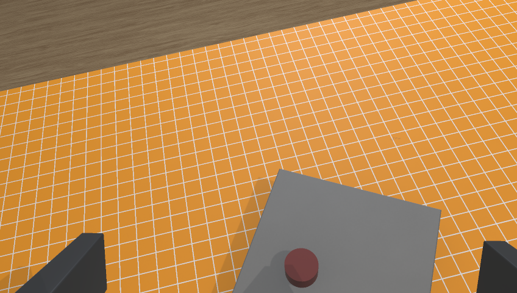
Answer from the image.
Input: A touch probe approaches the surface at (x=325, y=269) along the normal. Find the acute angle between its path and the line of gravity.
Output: ~0 deg
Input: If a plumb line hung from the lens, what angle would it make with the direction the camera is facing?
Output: ~35 deg
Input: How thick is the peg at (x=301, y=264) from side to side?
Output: ~1.5 cm
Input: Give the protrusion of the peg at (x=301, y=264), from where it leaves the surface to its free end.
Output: ~0.9 cm
